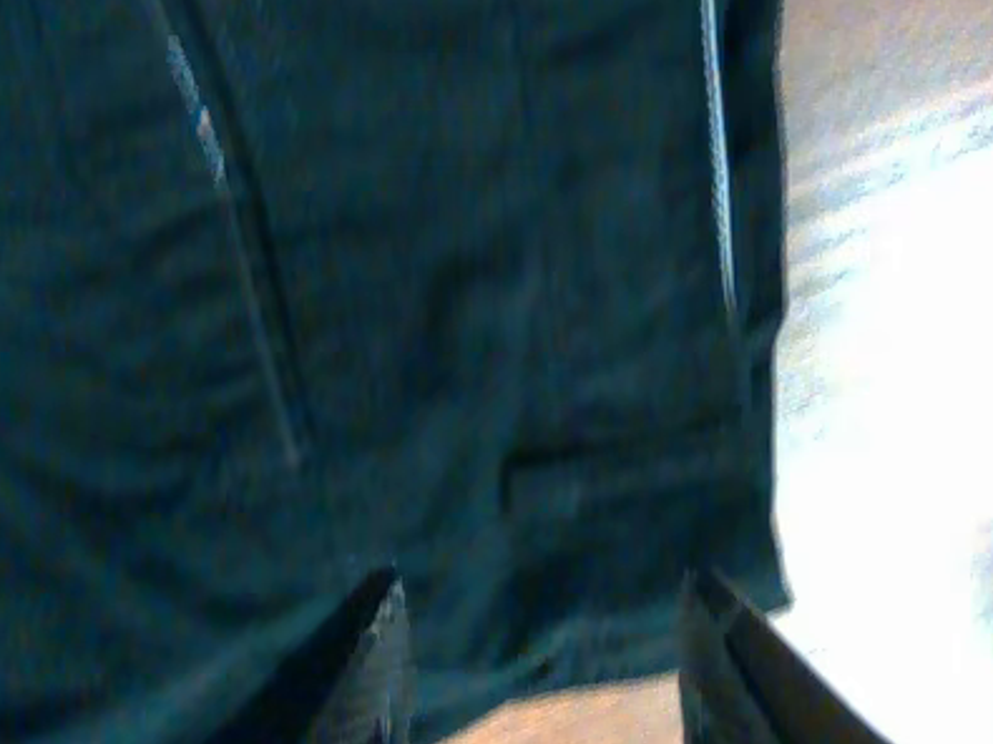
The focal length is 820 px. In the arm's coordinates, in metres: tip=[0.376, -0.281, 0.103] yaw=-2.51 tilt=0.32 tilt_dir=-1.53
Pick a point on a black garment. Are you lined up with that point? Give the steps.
Black garment: at (265, 235)
Spot straight below the gripper: (464, 370)
Offset right in the image ≈ -0.047 m
Offset up in the image ≈ 0.034 m
Image right, in the arm's axes = (cos(yaw), sin(yaw)) = (cos(-2.51), sin(-2.51)) = (-0.807, -0.590)
Image up, in the arm's axes = (-sin(yaw), cos(yaw)) = (0.590, -0.807)
Move = offset right * image right + offset up * image up = -0.047 * (-0.807, -0.590) + 0.034 * (0.590, -0.807) = (0.058, 0.000) m
Target = tip + move = (0.376, -0.281) + (0.058, 0.000) = (0.434, -0.281) m
Distance to move = sqrt(0.058^2 + 0.000^2) = 0.058 m
Lined up (within 0.02 m)? 0.058 >= 0.02, so no
